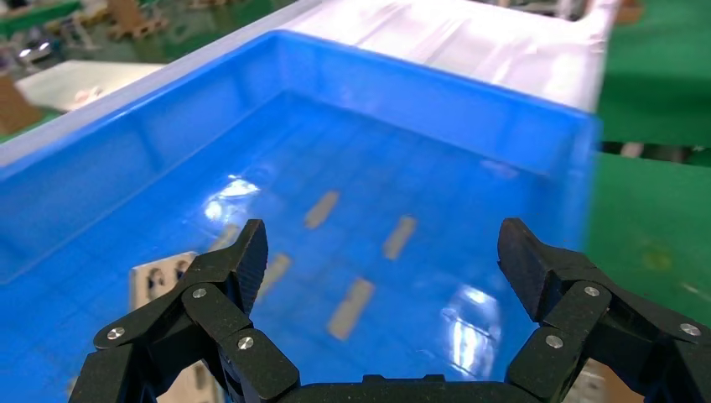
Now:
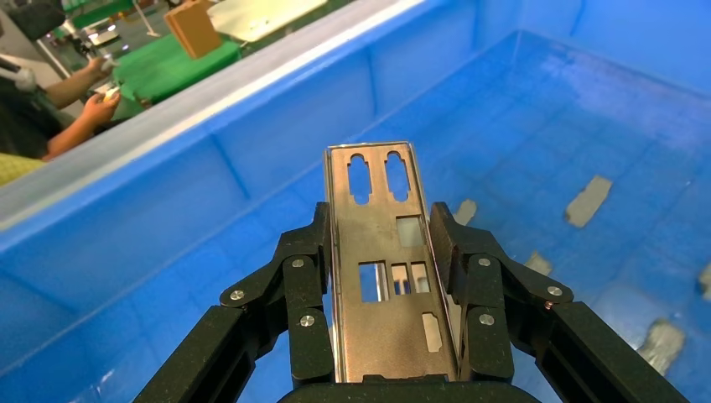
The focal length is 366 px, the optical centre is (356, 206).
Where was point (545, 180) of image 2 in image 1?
[297, 198]
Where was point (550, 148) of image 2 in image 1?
[302, 174]
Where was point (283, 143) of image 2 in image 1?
[63, 201]
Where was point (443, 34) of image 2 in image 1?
[213, 98]
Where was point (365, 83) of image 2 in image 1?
[142, 142]
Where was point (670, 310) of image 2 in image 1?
[370, 269]
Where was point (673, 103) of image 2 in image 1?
[385, 133]
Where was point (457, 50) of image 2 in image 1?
[231, 109]
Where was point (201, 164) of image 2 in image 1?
out of view
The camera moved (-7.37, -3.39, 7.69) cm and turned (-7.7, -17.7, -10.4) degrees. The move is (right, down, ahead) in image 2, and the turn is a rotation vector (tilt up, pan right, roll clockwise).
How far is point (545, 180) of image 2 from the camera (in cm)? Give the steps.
Same point in image 1: (297, 198)
Lens distortion: small
Corrected for the turn = (297, 198) rotated by (7.7, 17.7, 10.4) degrees = (418, 148)
Disparity in x = 418 - 545 = -127 px
Pixels from centre = 418 - 356 = 62 px
Depth = (focal length * move right - pixels from centre * move ahead) / disparity = (366 * (-7.37) - 62 * 7.69) / (-127) = (-2697.42 - 476.78) / (-127) = -3174.2 / (-127) = 25.0 cm
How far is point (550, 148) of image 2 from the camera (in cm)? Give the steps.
Same point in image 1: (302, 174)
Lens distortion: small
Corrected for the turn = (302, 174) rotated by (7.7, 17.7, 10.4) degrees = (427, 124)
Disparity in x = 427 - 550 = -123 px
Pixels from centre = 427 - 356 = 71 px
Depth = (focal length * move right - pixels from centre * move ahead) / disparity = (366 * (-7.37) - 71 * 7.69) / (-123) = (-2697.42 - 545.99) / (-123) = -3243.41 / (-123) = 26.4 cm
